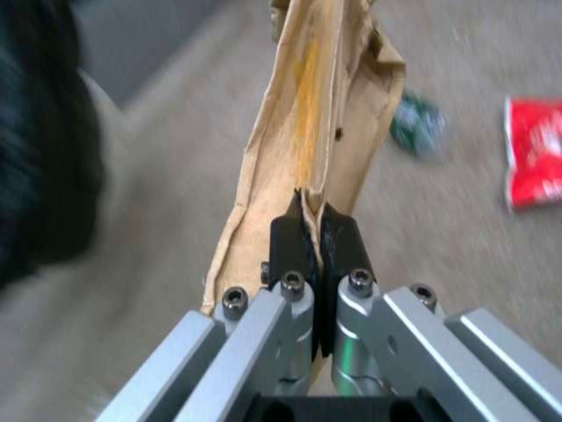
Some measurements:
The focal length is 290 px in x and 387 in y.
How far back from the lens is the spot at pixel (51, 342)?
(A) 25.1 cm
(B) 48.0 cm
B
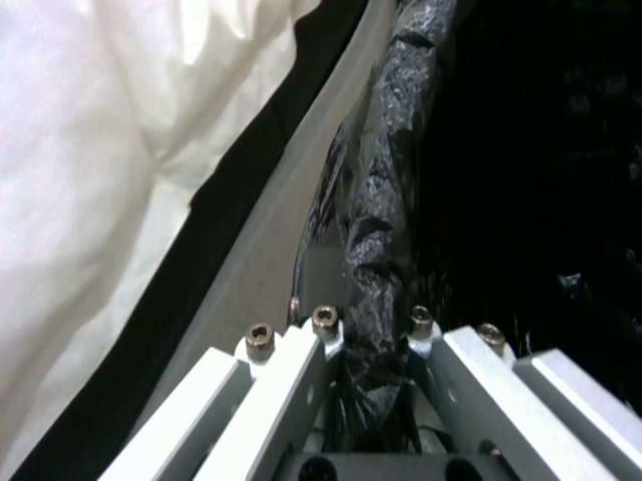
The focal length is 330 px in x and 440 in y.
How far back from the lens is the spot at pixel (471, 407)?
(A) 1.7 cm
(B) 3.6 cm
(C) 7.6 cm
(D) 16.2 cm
C
